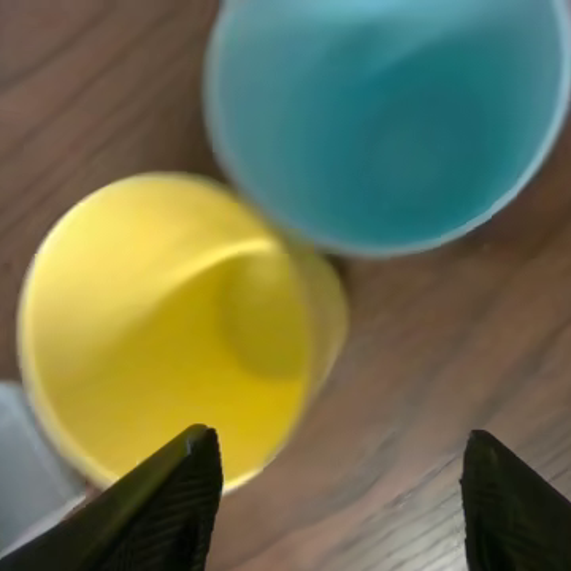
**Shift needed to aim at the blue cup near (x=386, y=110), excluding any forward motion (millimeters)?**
right 18 and up 51

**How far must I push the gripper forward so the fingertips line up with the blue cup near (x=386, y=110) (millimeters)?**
122

